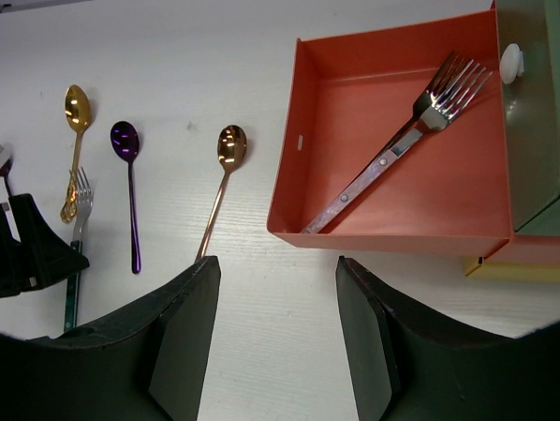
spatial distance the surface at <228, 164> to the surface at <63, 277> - 8.6 inches
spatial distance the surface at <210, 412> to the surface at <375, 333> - 13.3 inches
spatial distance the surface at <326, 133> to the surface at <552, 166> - 8.6 inches
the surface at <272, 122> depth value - 18.0 inches
